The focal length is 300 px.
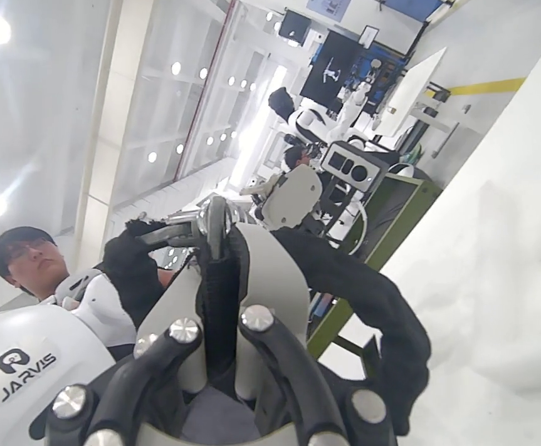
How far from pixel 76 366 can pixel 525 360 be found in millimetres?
475

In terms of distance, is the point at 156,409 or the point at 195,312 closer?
the point at 156,409

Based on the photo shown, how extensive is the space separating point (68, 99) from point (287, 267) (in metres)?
4.520

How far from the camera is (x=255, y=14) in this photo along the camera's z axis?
579.1 centimetres

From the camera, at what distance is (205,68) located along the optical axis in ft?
18.751

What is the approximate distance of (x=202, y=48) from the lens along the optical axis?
530.4cm

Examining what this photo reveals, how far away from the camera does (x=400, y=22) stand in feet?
16.067

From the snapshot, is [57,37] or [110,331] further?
[57,37]

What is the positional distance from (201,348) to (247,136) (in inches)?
240.62

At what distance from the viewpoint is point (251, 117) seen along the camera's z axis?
19.844ft

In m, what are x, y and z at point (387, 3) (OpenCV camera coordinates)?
(1.792, -3.360, 5.061)

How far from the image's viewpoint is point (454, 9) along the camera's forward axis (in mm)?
4546

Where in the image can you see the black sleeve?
(384, 323)

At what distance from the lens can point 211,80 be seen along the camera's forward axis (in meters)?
5.787

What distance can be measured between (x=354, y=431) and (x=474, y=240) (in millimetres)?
479

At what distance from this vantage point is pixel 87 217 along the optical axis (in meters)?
4.276

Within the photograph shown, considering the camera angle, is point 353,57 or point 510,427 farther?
point 353,57

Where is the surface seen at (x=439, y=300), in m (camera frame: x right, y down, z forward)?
(0.241, 0.112, 0.454)
